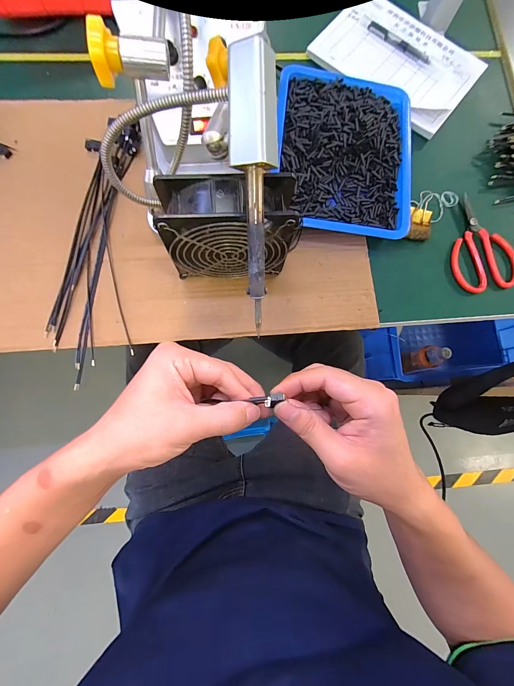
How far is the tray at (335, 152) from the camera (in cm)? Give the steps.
Opposite edges: (343, 77), (343, 233)
Physical size parallel to the image plane ≈ 20.0 cm
Apparent size = 233 - 77 = 156 px
Focal length ≈ 290 px
Depth = focal length * physical size / apparent size = 290 * 20.0 / 156 = 37.2 cm
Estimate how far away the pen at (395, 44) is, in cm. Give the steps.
Opposite edges: (368, 24), (429, 63)
Physical size parallel to the image plane ≈ 10.3 cm
Apparent size = sqrt((429 - 368)^2 + (63 - 24)^2) = 72 px
Depth = focal length * physical size / apparent size = 290 * 10.3 / 72 = 41.5 cm
